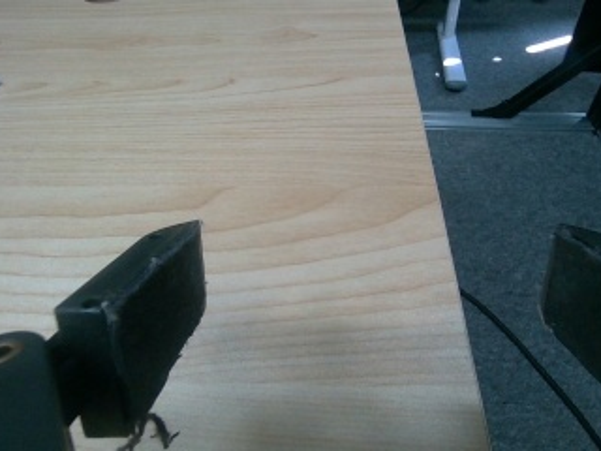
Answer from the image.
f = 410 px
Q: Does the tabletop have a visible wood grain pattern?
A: Yes, wavy wood grain lines run across the tabletop.
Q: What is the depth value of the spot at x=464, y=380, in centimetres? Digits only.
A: 11.7
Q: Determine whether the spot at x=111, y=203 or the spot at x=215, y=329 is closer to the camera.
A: spot at x=215, y=329
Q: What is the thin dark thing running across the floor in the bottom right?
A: A black cable
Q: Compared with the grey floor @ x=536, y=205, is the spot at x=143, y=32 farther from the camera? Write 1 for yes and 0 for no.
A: 0
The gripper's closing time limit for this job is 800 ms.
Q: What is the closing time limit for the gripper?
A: The gripper's closing time limit is 800 ms.
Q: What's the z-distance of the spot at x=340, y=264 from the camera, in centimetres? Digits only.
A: 15.0
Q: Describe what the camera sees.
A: A light wood-patterned tabletop fills most of the view, with its edge running down the right side. Beyond the edge is a dark grey floor with a black cable and some furniture legs. Black gripper fingers show at the lower left and right edges.
